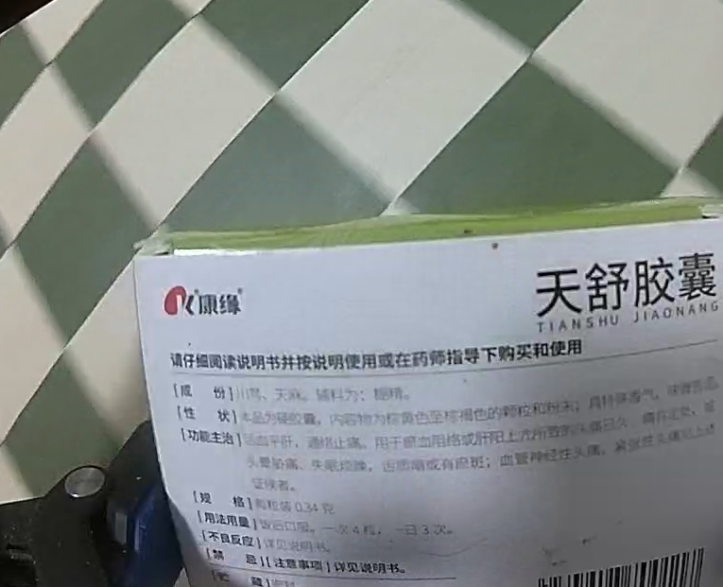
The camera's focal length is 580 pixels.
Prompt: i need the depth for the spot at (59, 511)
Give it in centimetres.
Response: Around 7.8 centimetres.

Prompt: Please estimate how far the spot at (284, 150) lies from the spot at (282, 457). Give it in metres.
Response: Around 0.166 metres.

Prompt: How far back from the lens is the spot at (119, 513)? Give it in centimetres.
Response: Around 8.1 centimetres.

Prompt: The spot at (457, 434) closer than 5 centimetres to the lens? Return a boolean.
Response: False

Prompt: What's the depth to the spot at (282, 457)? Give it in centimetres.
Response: Around 8.3 centimetres.

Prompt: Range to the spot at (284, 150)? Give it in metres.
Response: Around 0.228 metres.

